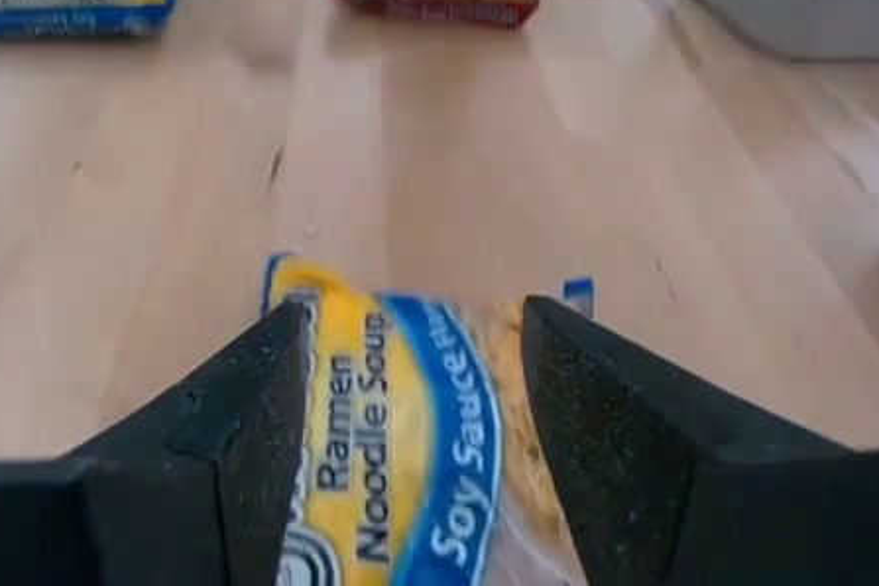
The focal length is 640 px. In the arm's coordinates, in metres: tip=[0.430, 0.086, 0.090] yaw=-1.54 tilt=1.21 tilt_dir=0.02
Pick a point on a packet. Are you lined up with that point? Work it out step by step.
Packet: pixel (390, 419)
Spot straight below the gripper: (377, 512)
Offset right in the image ≈ 0.005 m
Offset up in the image ≈ 0.023 m
Image right, in the arm's axes = (cos(yaw), sin(yaw)) = (cos(-1.54), sin(-1.54)) = (0.031, -1.000)
Image up, in the arm's axes = (-sin(yaw), cos(yaw)) = (1.000, 0.031)
Move = offset right * image right + offset up * image up = 0.005 * (0.031, -1.000) + 0.023 * (1.000, 0.031) = (0.023, -0.004) m
Goal = tip + move = (0.430, 0.086) + (0.023, -0.004) = (0.453, 0.082) m
Length of the move = sqrt(0.023^2 + (-0.004)^2) = 0.023 m
Lined up (within 0.02 m)? 0.023 >= 0.02, so no
